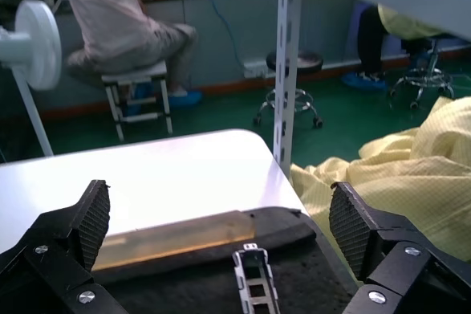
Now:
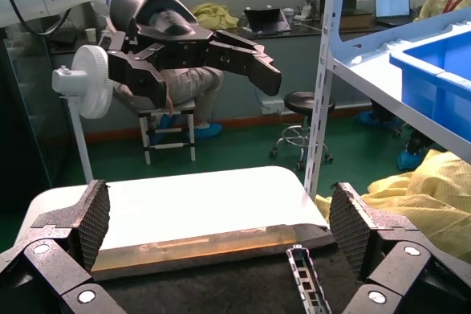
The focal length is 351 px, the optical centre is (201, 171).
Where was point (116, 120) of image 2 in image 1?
[82, 93]
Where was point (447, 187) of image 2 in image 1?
[469, 145]
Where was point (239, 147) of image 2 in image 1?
[220, 115]
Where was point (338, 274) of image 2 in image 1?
[313, 286]
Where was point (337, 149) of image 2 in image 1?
[326, 112]
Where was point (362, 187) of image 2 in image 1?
[352, 152]
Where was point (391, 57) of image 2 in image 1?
out of view
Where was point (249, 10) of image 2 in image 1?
out of view
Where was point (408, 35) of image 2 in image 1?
out of view
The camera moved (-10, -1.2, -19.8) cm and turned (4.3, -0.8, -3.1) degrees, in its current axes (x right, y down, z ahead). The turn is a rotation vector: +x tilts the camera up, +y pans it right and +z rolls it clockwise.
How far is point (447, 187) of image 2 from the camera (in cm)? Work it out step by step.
Same point in image 1: (469, 145)
Lens distortion: small
Without the rotation = (469, 145) rotated by (-4.3, 0.8, 3.1) degrees = (477, 186)
Shift in x = 477 − 447 = 30 px
Pixels from centre = 477 − 201 = 276 px
Depth = (focal length × move right − pixels from centre × move ahead) / shift = (351 × (-10) − 276 × (-19.8)) / 30 = (-3510 − (-5464.8)) / 30 = 1954.8 / 30 = 65.2 cm
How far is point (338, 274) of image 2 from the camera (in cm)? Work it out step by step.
Same point in image 1: (313, 286)
Lens distortion: small
Without the rotation = (313, 286) rotated by (-4.3, 0.8, 3.1) degrees = (314, 323)
Shift in y = 323 − 274 = 49 px
Pixels from centre = 323 − 171 = 152 px
Depth = (focal length × move down − pixels from centre × move ahead) / shift = (351 × (-1.2) − 152 × (-19.8)) / 49 = (-421.2 − (-3009.6)) / 49 = 2588.4 / 49 = 52.8 cm
